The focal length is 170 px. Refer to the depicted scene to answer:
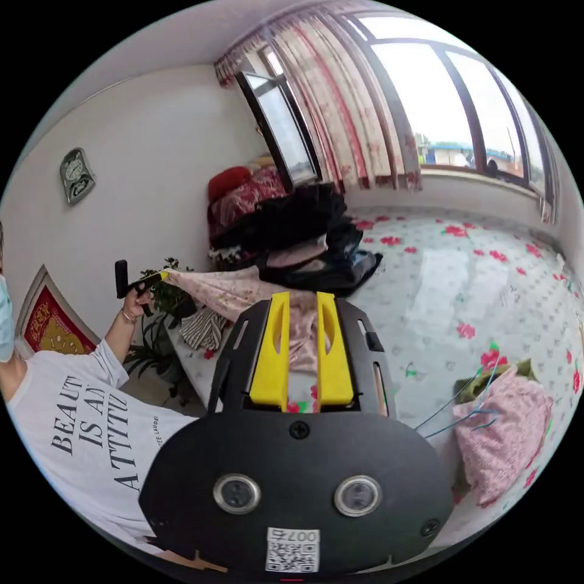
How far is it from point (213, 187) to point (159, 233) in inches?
25.50

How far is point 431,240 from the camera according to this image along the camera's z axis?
836mm

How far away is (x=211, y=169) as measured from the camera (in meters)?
1.31

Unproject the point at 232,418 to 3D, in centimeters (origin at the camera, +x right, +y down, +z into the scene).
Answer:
(-2.0, 4.0, 4.6)

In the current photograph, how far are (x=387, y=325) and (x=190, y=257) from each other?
5.259 ft

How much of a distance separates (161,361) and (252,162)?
210.3 centimetres

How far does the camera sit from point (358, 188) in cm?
134.9

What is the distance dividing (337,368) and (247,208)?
1398 mm

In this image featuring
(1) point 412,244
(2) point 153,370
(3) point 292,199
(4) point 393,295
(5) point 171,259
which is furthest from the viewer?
(2) point 153,370

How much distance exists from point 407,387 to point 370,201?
1.60 meters

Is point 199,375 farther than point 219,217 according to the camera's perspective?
No

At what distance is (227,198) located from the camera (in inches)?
47.93

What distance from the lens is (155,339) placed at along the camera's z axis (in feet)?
3.82

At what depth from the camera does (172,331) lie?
3.442ft

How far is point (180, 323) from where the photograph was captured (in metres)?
1.08

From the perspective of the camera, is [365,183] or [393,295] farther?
[365,183]

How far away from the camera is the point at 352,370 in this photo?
0.217ft

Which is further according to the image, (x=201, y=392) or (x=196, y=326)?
(x=196, y=326)

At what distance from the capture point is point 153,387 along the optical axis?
1.26 metres

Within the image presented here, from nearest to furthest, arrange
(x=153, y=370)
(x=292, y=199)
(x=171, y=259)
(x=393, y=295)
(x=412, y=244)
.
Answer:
(x=292, y=199) → (x=393, y=295) → (x=412, y=244) → (x=171, y=259) → (x=153, y=370)

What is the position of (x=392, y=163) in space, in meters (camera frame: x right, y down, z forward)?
(0.822, -1.096, 0.996)

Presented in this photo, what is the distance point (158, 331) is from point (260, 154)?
2.19 m

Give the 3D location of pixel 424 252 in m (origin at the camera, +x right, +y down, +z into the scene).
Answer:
(0.757, -0.254, 0.784)
